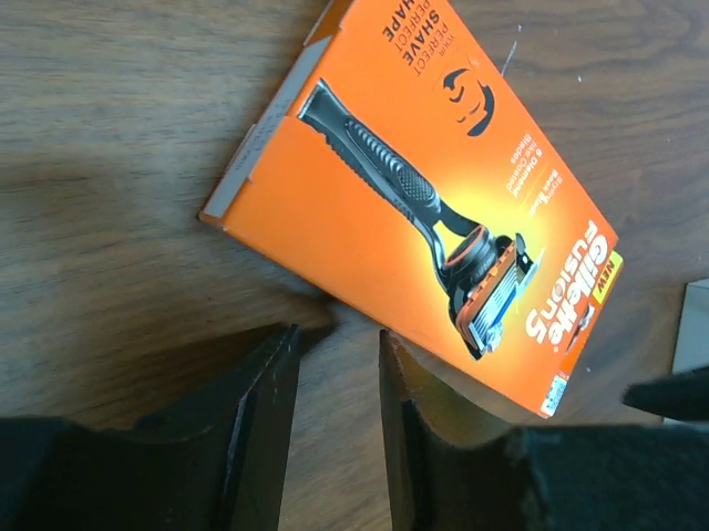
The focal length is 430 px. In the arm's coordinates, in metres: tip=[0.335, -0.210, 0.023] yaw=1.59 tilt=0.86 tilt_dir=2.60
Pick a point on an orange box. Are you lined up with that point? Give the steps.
Orange box: at (394, 176)
Spot straight below the gripper: (319, 330)
Offset right in the picture: about 0.013 m
Offset up in the picture: about 0.055 m
Picture right, in the arm's axes = (cos(yaw), sin(yaw)) = (cos(1.59), sin(1.59)) = (-0.019, 1.000)
Picture up, in the arm's axes = (-sin(yaw), cos(yaw)) = (-1.000, -0.019)
Move = offset right * picture right + offset up * picture up = 0.013 * (-0.019, 1.000) + 0.055 * (-1.000, -0.019) = (-0.055, 0.012) m
Goal = tip + move = (0.335, -0.210) + (-0.055, 0.012) = (0.280, -0.198) m
Distance to move = sqrt((-0.055)^2 + 0.012^2) = 0.056 m
Lined up (within 0.02 m)? 0.056 >= 0.02, so no
